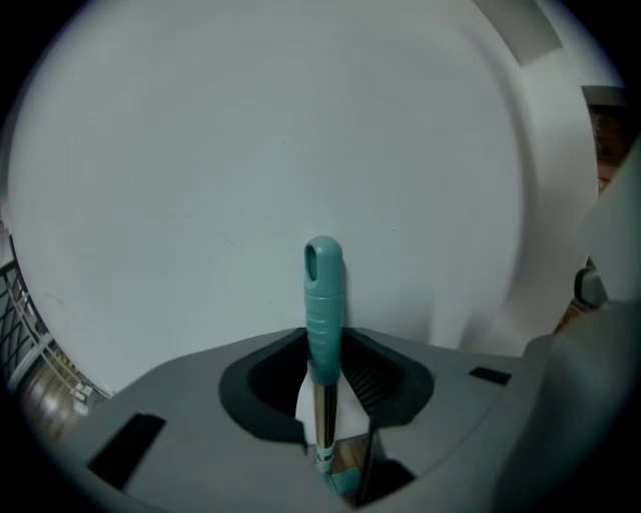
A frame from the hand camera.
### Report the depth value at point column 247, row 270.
8.4 centimeters.

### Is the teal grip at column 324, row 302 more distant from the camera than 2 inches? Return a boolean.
True

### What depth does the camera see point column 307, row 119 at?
7.0 centimeters.

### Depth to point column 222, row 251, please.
8.2 centimeters.

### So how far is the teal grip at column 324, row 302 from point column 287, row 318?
2.8 centimeters.

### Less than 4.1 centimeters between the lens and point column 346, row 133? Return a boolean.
False

